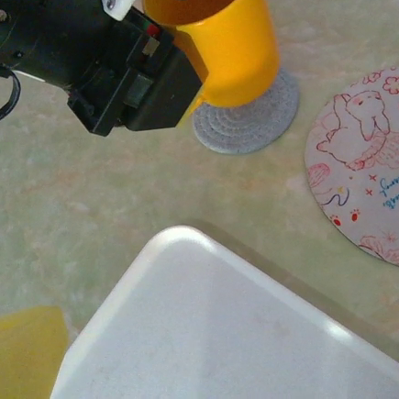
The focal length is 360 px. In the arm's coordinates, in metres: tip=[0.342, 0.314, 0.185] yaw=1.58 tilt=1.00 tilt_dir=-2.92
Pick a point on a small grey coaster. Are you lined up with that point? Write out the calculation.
Small grey coaster: pixel (251, 123)
Where the gripper would land if lowered straight down: (321, 359)
Error right in the picture: about -0.037 m
Error up in the picture: about 0.196 m
Picture right, in the arm's axes = (cos(yaw), sin(yaw)) = (cos(1.58), sin(1.58)) = (-0.009, 1.000)
Picture up, in the arm's axes = (-sin(yaw), cos(yaw)) = (-1.000, -0.009)
Move = error right * picture right + error up * picture up = -0.037 * (-0.009, 1.000) + 0.196 * (-1.000, -0.009) = (-0.196, -0.039) m
Goal = tip + move = (0.342, 0.314) + (-0.196, -0.039) = (0.146, 0.275) m
Distance to move = sqrt((-0.196)^2 + (-0.039)^2) = 0.200 m
Lined up (within 0.02 m)? 0.200 >= 0.02, so no
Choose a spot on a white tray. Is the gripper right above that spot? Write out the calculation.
White tray: pixel (216, 335)
Where the gripper would land if lowered straight down: (321, 359)
Error right in the picture: about -0.073 m
Error up in the picture: about 0.019 m
Picture right, in the arm's axes = (cos(yaw), sin(yaw)) = (cos(1.58), sin(1.58)) = (-0.009, 1.000)
Picture up, in the arm's axes = (-sin(yaw), cos(yaw)) = (-1.000, -0.009)
Move = error right * picture right + error up * picture up = -0.073 * (-0.009, 1.000) + 0.019 * (-1.000, -0.009) = (-0.018, -0.073) m
Goal = tip + move = (0.342, 0.314) + (-0.018, -0.073) = (0.324, 0.241) m
Distance to move = sqrt((-0.018)^2 + (-0.073)^2) = 0.075 m
Lined up (within 0.02 m)? 0.075 >= 0.02, so no
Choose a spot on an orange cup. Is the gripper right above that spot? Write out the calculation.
Orange cup: pixel (231, 50)
Where the gripper would land if lowered straight down: (321, 359)
Error right in the picture: about -0.023 m
Error up in the picture: about 0.180 m
Picture right, in the arm's axes = (cos(yaw), sin(yaw)) = (cos(1.58), sin(1.58)) = (-0.009, 1.000)
Picture up, in the arm's axes = (-sin(yaw), cos(yaw)) = (-1.000, -0.009)
Move = error right * picture right + error up * picture up = -0.023 * (-0.009, 1.000) + 0.180 * (-1.000, -0.009) = (-0.180, -0.025) m
Goal = tip + move = (0.342, 0.314) + (-0.180, -0.025) = (0.162, 0.289) m
Distance to move = sqrt((-0.180)^2 + (-0.025)^2) = 0.182 m
Lined up (within 0.02 m)? 0.182 >= 0.02, so no
